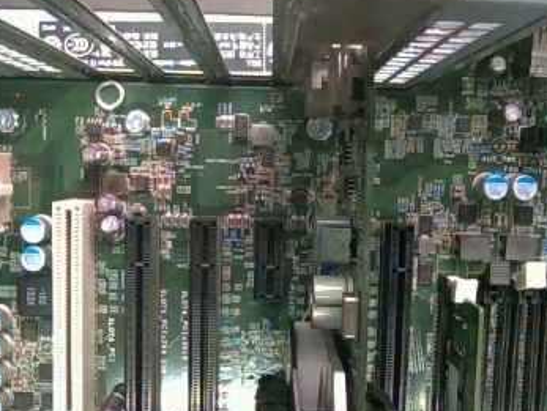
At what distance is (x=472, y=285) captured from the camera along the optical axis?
185mm

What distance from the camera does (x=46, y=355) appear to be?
0.671 ft

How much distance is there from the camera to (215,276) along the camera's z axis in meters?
0.202

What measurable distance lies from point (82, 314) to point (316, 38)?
0.387 feet

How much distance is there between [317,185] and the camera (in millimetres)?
202

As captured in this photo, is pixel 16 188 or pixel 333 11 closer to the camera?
pixel 333 11

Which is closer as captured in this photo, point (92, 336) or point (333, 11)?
point (333, 11)

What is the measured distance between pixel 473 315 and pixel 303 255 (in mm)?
56

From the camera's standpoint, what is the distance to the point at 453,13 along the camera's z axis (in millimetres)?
100

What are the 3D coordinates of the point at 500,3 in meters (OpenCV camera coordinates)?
(0.035, -0.031, 0.094)

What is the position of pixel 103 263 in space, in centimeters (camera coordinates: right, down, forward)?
(-5.5, 1.9, 20.2)

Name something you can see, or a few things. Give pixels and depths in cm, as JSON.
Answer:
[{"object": "green motherboard", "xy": [495, 251], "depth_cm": 20.2}]

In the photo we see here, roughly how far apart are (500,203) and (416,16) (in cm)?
11.5

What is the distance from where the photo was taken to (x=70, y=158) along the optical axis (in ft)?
0.659

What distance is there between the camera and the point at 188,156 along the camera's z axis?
20.1 centimetres

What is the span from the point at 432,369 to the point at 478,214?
0.053m

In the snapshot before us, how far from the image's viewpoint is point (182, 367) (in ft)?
0.671
